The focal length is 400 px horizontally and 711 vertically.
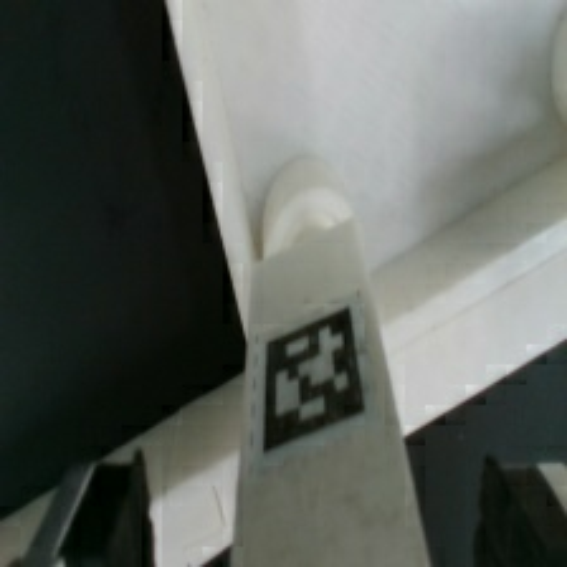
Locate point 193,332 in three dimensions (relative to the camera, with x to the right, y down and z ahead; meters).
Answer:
(-0.037, 0.012, 0.159)

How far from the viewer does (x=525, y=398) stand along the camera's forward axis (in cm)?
18.5

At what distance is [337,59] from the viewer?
0.141 metres

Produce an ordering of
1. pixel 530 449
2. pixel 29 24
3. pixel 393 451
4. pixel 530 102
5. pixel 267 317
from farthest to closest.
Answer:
pixel 530 449, pixel 530 102, pixel 29 24, pixel 267 317, pixel 393 451

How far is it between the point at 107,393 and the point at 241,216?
7.6cm

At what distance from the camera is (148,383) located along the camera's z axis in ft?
0.532

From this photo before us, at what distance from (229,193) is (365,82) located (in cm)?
5.8

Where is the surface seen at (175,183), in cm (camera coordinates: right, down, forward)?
(-4.1, -2.0, 14.6)

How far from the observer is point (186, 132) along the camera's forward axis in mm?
143

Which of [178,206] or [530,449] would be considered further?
[530,449]

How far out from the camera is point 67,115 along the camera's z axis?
13.8 cm

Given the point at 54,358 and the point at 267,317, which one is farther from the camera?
the point at 54,358

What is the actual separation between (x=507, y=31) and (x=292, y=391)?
118mm

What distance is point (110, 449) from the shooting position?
0.167 metres

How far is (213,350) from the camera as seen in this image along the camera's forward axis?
0.531ft

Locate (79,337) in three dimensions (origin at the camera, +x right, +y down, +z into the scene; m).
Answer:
(-0.080, 0.013, 0.155)

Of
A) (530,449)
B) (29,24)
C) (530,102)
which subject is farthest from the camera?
(530,449)

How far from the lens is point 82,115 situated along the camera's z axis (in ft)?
0.453

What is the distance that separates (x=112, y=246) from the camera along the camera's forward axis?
0.149 m

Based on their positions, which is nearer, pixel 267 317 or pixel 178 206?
pixel 267 317

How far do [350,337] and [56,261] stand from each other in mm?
116

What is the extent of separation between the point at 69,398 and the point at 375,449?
0.136 m

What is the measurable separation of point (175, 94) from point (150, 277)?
40 mm
